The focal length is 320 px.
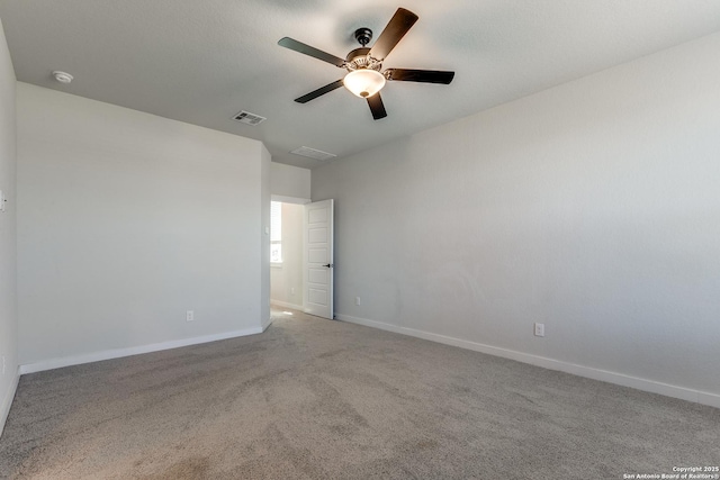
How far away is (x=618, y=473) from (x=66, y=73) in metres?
4.99

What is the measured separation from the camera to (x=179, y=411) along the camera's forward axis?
233cm

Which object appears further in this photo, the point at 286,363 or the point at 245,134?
the point at 245,134

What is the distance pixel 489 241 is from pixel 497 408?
187cm

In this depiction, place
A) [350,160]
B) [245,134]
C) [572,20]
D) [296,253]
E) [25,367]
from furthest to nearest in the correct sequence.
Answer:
1. [296,253]
2. [350,160]
3. [245,134]
4. [25,367]
5. [572,20]

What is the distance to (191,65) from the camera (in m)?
2.80

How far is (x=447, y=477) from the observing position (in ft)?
5.43

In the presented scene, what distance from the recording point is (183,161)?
4051 mm

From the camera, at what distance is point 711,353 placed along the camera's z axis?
2443 mm

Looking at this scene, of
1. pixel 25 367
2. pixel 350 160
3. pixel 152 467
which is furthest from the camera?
pixel 350 160

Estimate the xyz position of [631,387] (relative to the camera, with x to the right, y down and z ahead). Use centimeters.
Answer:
(231, 125, 275)

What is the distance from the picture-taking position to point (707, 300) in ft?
8.10

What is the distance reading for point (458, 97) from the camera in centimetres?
339

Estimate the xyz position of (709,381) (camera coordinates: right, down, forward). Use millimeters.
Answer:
(2650, 1075, 2453)

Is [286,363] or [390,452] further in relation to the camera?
[286,363]

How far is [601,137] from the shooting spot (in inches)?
116

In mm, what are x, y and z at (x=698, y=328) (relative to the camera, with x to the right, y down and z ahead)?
(2608, 686, 2494)

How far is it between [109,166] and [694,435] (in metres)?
5.48

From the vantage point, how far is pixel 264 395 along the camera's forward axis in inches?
102

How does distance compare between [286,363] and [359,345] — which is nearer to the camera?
[286,363]

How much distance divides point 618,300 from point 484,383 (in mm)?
1389

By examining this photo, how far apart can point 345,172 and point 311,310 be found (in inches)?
102

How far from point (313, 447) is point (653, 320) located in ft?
9.41
